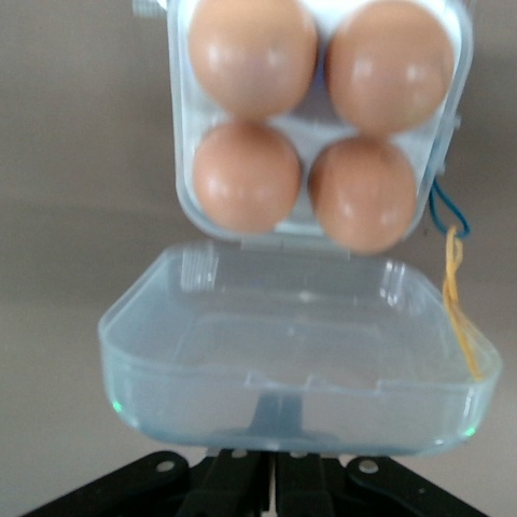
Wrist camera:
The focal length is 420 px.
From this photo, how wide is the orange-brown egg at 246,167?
3.9 cm
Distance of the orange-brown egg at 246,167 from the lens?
14.7 cm
